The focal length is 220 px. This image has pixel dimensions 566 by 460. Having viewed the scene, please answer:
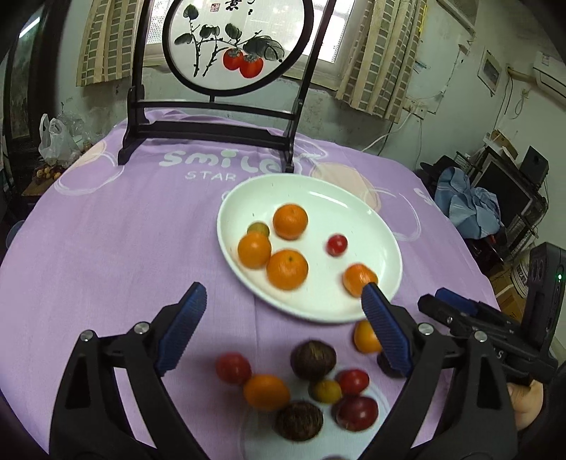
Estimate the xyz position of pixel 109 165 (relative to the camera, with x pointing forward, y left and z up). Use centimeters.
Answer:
(30.9, 33.3, 11.3)

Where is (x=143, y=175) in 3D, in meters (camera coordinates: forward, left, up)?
(0.311, 0.240, 0.084)

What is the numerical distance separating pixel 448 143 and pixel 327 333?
1495 mm

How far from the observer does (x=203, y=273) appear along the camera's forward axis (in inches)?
8.79

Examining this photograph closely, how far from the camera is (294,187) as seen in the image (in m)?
0.36

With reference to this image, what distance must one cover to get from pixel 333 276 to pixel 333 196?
15.7cm

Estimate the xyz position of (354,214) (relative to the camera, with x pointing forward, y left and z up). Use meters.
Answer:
(0.353, -0.121, 0.016)

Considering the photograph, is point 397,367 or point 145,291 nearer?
point 397,367

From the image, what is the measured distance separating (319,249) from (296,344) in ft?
0.44

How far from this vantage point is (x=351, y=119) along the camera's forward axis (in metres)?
0.99

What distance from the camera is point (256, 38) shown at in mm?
263

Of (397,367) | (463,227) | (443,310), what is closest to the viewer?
(397,367)

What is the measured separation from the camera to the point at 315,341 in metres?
0.18

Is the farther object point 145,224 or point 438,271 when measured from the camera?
point 438,271

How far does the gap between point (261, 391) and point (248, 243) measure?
0.471 ft

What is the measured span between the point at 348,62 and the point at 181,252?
988mm

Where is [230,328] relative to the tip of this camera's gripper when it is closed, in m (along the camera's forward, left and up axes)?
(0.058, 0.050, -0.065)

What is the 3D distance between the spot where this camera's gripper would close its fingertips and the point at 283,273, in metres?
0.09

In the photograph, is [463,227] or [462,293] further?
[463,227]

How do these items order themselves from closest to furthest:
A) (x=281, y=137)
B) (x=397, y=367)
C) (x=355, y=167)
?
(x=397, y=367) → (x=281, y=137) → (x=355, y=167)

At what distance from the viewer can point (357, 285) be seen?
0.23 meters

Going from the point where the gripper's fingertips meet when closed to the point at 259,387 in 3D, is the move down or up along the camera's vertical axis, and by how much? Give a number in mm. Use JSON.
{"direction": "down", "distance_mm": 91}

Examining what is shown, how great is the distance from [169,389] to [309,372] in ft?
0.41

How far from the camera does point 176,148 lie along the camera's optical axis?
15.66 inches

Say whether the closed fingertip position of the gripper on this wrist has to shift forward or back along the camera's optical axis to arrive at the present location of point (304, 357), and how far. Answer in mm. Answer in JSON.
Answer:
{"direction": "forward", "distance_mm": 37}

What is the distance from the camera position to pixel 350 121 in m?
1.00

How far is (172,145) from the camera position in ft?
1.32
